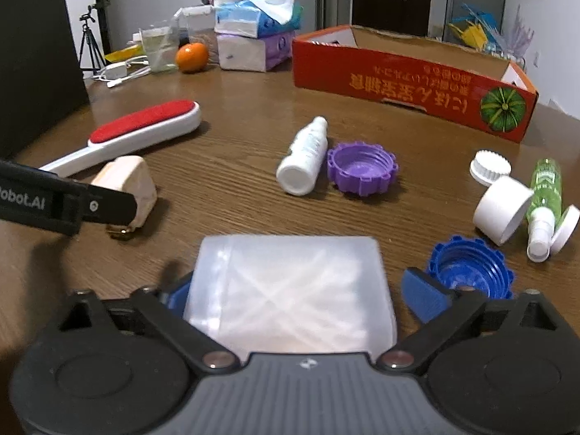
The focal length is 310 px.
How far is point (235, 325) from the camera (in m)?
0.09
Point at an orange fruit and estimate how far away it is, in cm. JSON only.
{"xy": [191, 56], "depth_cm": 49.2}
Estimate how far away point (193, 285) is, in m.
0.10
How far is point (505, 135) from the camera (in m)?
0.32
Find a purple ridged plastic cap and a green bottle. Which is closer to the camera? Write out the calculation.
Purple ridged plastic cap: pixel (350, 176), depth ≈ 21.5 cm
Green bottle: pixel (544, 212), depth ≈ 17.7 cm
Depths: 17.7 < 21.5
Closer: green bottle
